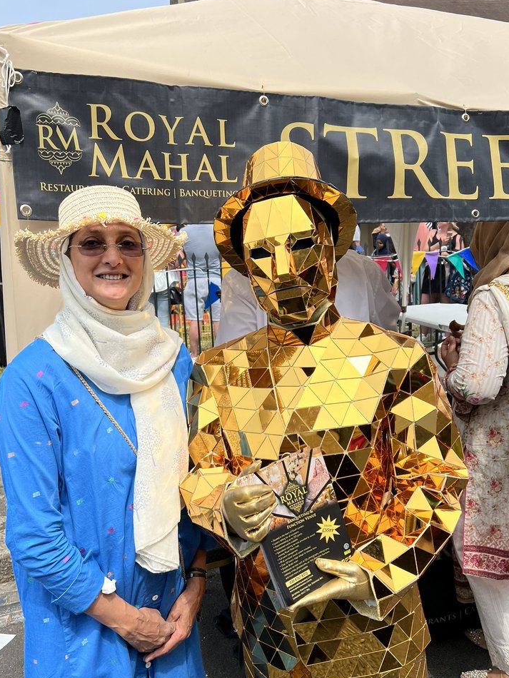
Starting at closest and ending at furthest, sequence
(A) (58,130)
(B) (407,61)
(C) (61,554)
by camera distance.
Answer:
1. (C) (61,554)
2. (A) (58,130)
3. (B) (407,61)

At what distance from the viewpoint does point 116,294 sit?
153cm

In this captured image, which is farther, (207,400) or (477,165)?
(477,165)

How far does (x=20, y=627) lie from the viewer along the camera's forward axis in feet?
10.2

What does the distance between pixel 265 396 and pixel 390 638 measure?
2.34 ft

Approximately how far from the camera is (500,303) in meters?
2.28

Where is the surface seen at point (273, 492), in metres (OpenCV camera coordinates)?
(0.05, 0.37, 1.35)

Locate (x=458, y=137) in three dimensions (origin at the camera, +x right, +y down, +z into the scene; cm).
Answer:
(73, -72, 209)

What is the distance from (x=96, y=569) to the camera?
4.72 ft

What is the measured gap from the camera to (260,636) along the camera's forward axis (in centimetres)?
149

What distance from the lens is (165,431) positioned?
5.14ft

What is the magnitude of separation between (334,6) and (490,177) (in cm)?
88

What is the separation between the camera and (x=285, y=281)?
55.9 inches

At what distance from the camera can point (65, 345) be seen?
1.49m

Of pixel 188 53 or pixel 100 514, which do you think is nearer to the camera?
pixel 100 514

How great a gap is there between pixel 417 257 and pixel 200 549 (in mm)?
10514

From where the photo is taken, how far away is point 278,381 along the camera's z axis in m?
1.48

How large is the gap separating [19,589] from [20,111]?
132cm

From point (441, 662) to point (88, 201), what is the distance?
8.88 ft

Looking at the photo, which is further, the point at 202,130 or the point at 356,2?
the point at 356,2

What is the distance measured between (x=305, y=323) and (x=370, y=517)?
21.4 inches

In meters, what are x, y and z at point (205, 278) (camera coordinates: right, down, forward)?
(-0.62, -0.76, 7.26)

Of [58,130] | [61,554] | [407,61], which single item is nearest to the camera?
[61,554]
